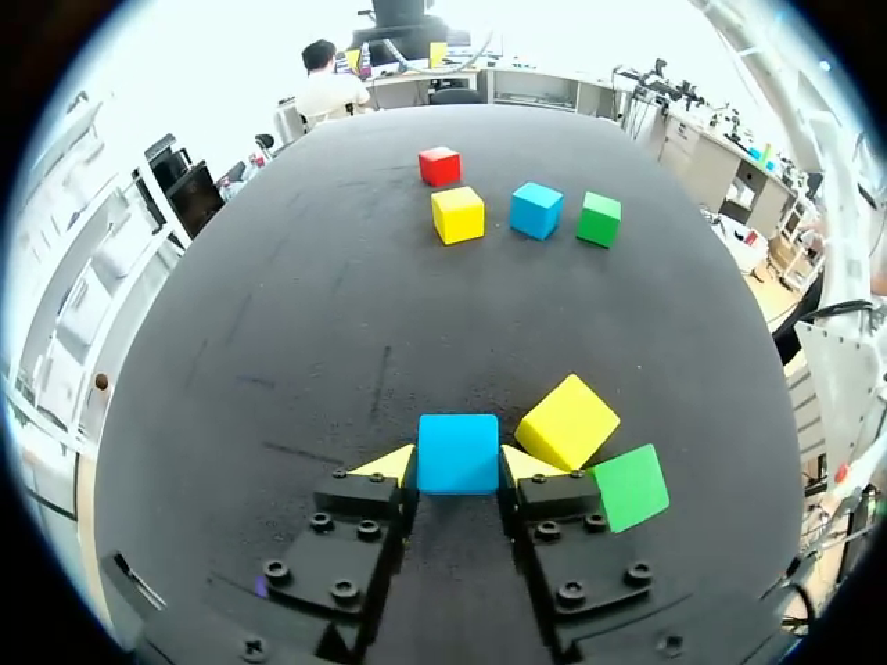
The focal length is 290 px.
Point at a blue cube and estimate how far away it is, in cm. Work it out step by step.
Pixel: (458, 452)
Opposite edges: (417, 455), (498, 455)
Size in the image = 498 - 417 = 81 px
Actual size ≈ 2.9 cm
Distance from the camera = focal length * actual size / size in the image = 290 * 2.9 / 81 = 10.4 cm
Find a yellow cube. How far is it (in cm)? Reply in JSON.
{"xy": [567, 423], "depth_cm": 10.5}
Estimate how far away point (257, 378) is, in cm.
15.3
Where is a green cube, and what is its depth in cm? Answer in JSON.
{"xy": [631, 485], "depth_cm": 8.8}
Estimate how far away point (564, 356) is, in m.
0.155
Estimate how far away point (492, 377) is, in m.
0.150
